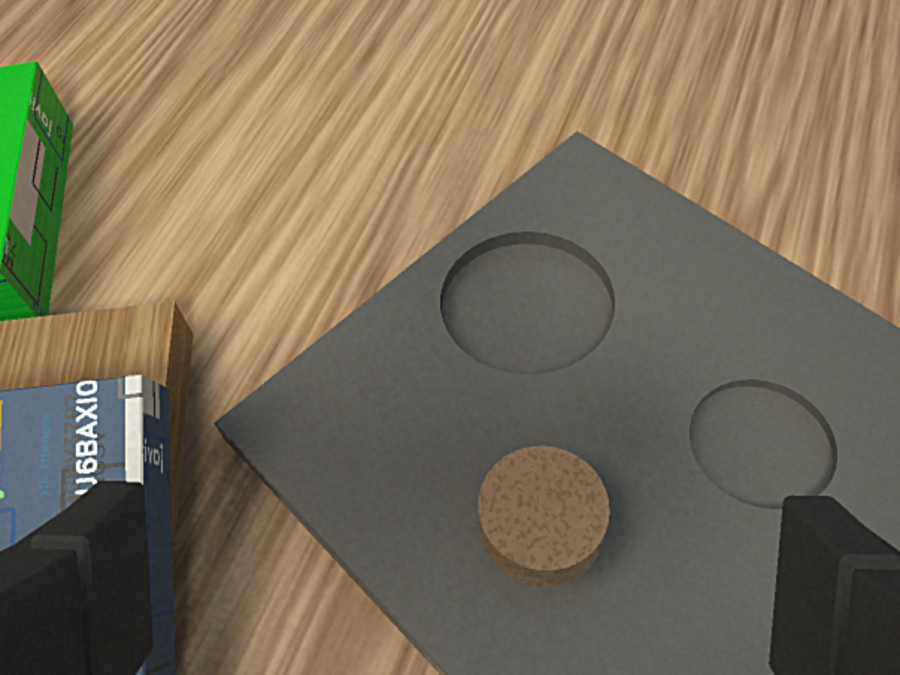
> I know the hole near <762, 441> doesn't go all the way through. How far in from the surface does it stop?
0.4 cm
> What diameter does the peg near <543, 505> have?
3.3 cm
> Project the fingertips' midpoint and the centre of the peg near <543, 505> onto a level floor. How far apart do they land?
4.9 cm
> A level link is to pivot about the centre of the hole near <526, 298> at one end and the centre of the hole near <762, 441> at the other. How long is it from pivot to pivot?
8.0 cm
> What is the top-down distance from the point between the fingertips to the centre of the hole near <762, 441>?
10.5 cm
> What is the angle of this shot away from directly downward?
33 deg
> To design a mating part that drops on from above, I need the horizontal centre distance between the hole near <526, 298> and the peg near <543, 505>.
7.4 cm
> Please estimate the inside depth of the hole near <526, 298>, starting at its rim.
0.7 cm
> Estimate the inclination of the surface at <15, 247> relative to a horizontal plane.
90 deg
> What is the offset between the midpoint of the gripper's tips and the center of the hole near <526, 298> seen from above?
12.0 cm
